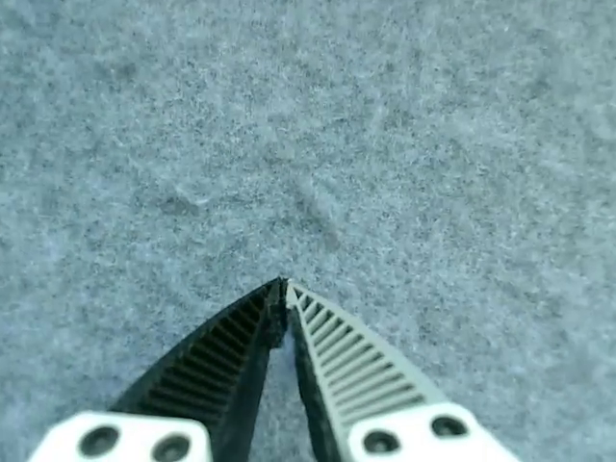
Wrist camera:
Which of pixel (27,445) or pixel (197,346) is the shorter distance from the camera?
pixel (197,346)
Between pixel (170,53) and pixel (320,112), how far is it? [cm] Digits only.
4.9
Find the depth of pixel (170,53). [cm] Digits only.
13.3
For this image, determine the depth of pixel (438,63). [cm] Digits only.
13.4
